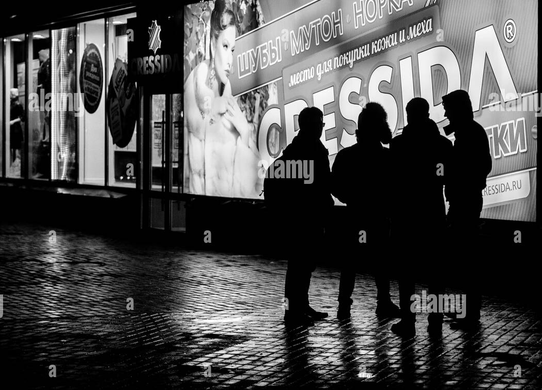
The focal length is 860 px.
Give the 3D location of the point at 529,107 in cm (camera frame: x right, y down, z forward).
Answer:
(292, -98, 965)

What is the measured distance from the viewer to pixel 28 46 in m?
19.8

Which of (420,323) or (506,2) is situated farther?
(506,2)

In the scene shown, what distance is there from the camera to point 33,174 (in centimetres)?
1970

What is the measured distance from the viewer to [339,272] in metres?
11.3

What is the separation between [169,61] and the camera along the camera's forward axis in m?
14.8

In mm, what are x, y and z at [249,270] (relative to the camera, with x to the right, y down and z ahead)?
(-281, 1008, 11429)

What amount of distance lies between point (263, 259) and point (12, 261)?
11.7ft

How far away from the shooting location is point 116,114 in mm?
16709

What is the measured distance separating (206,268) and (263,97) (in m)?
2.99

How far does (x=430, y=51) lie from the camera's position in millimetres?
10724

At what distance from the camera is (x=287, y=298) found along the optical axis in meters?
8.05

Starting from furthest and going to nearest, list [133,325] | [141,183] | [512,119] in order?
[141,183]
[512,119]
[133,325]

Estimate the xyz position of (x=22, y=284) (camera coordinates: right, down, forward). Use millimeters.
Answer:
(-2934, 1064, 10232)

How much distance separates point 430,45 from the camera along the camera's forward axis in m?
10.7

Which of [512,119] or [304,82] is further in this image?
[304,82]

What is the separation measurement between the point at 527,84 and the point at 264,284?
3.82 metres

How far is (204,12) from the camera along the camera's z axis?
1422 centimetres

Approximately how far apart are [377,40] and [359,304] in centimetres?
414

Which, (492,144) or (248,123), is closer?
(492,144)

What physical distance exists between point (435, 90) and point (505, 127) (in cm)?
115

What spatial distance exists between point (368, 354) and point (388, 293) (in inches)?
62.2

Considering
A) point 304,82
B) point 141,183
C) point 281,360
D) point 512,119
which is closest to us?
point 281,360
